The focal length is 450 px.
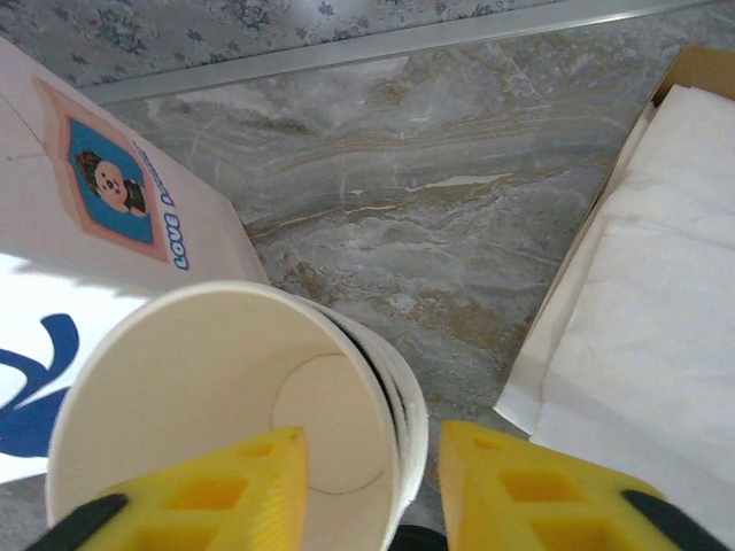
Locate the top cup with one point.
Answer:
(231, 390)

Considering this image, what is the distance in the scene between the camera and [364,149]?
33.5 centimetres

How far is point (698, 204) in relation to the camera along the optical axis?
0.25 meters

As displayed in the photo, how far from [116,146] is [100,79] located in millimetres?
292

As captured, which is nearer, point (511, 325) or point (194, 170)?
point (511, 325)

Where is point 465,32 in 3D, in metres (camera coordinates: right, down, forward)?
(0.074, -0.186, 0.341)

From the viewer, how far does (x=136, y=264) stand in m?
0.18

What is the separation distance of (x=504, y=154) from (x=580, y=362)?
0.15 meters

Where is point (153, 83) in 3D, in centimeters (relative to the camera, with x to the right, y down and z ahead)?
(-19.3, -17.3, 39.8)

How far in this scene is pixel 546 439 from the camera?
0.622 ft

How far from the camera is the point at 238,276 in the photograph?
10.71 inches

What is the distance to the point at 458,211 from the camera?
30.8 cm

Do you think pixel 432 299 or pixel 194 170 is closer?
pixel 432 299

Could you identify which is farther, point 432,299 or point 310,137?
point 310,137

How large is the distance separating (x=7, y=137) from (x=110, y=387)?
9.2 centimetres

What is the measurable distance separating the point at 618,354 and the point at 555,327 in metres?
0.03

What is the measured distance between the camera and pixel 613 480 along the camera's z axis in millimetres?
66

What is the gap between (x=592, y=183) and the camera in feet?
0.96
